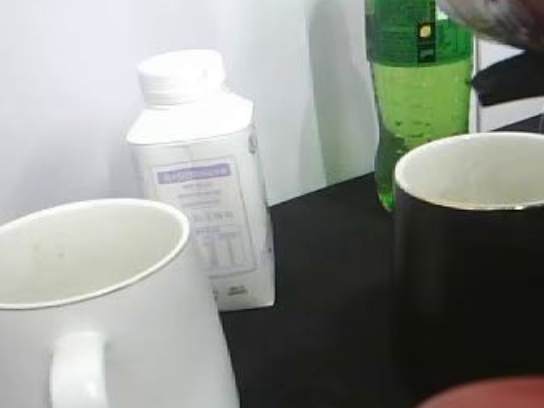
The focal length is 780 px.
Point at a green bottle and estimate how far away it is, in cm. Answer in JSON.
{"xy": [418, 47], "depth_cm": 42.9}
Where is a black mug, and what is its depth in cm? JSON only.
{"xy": [509, 272], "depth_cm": 28.0}
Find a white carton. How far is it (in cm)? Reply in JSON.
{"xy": [202, 173], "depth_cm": 35.4}
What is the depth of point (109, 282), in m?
0.305
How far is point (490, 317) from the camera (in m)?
0.287
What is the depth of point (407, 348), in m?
0.316
